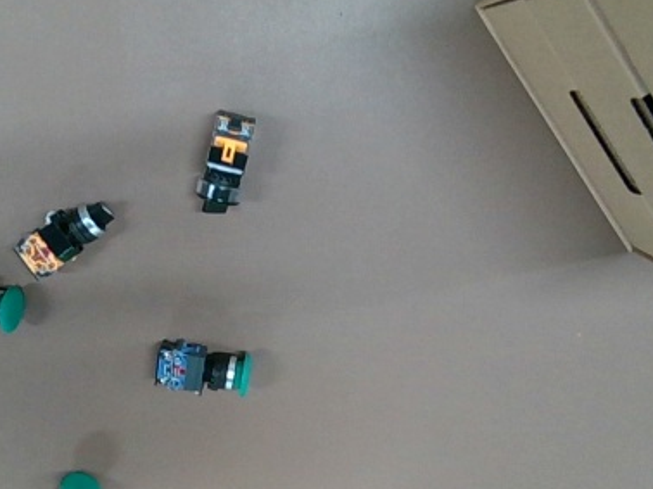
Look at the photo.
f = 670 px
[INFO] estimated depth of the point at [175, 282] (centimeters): 55.2
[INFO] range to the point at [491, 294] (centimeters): 58.3
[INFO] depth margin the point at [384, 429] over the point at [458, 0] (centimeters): 8.2
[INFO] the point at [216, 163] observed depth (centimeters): 49.9
